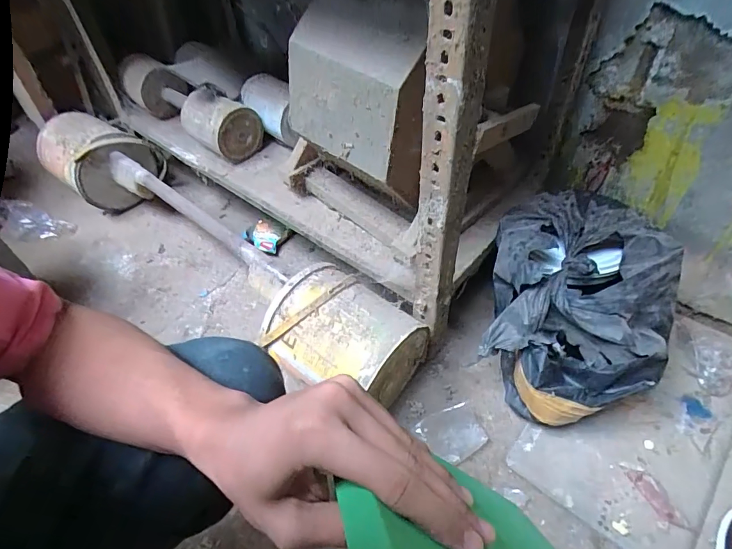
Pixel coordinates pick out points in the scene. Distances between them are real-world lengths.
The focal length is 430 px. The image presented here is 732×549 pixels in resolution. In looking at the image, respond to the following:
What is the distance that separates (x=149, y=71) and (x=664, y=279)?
3.412 feet

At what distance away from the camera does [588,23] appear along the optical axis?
0.59 meters

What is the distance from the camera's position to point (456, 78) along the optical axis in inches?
15.07

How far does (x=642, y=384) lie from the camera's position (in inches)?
22.47

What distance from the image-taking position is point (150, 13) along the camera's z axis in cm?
102.2

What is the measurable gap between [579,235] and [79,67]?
3.979 feet

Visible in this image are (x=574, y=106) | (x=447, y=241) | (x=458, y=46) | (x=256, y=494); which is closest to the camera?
(x=256, y=494)

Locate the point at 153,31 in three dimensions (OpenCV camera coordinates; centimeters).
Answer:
(-51.6, -59.1, 104.3)

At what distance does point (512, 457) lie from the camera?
24.48 inches

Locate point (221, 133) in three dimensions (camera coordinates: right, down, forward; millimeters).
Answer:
(-270, -264, 805)

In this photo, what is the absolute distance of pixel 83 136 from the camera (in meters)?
0.95

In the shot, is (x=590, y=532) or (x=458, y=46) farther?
(x=590, y=532)

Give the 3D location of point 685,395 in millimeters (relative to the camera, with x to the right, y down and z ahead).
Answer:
(494, 187, 664)

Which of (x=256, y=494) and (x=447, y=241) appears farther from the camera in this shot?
(x=447, y=241)

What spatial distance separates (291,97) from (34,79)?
2.498ft

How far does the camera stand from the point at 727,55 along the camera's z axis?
53.8cm

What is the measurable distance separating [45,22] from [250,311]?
88.3cm

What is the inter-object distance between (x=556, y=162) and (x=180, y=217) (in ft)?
2.67

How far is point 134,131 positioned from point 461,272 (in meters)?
0.84

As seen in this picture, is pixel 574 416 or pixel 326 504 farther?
pixel 574 416

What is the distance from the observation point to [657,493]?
1.879ft

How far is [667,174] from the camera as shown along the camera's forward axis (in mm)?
655

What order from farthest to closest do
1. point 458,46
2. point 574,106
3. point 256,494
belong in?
point 574,106 → point 458,46 → point 256,494
